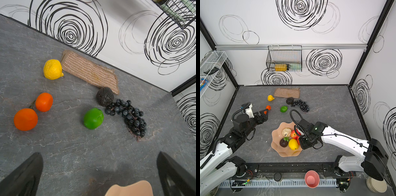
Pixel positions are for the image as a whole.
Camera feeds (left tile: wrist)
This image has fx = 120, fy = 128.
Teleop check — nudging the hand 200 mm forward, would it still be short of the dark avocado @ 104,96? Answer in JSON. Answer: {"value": true}
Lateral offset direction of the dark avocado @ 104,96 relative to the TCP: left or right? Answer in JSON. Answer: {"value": "right"}
